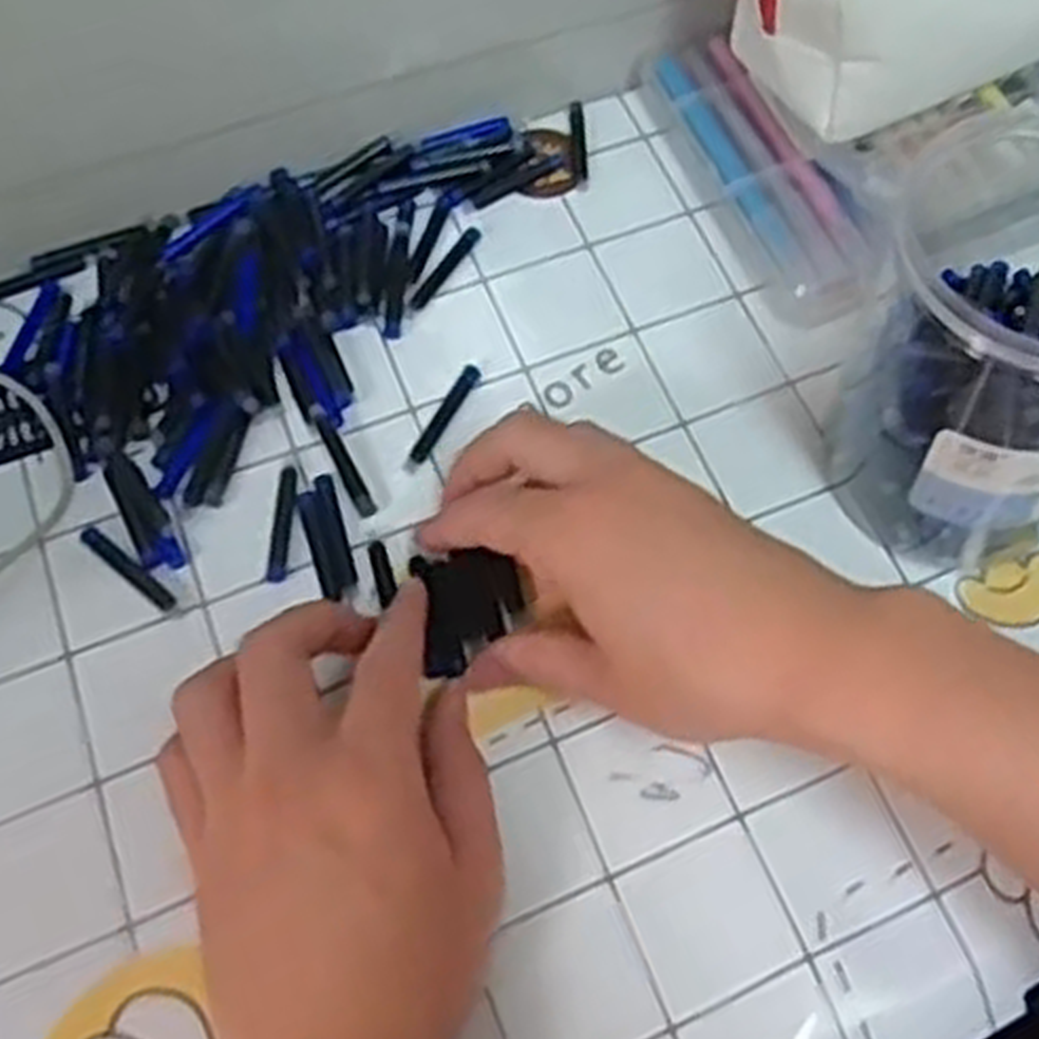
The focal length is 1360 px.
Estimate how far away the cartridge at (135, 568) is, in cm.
49.5
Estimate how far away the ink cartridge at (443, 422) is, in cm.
54.0
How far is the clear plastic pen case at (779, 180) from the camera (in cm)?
59.9
